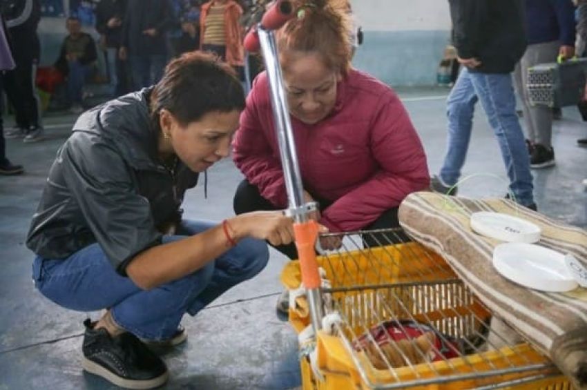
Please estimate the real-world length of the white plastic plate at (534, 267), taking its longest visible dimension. 0.2 metres
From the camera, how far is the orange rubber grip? 2.0 metres
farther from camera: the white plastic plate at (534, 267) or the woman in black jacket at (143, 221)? The woman in black jacket
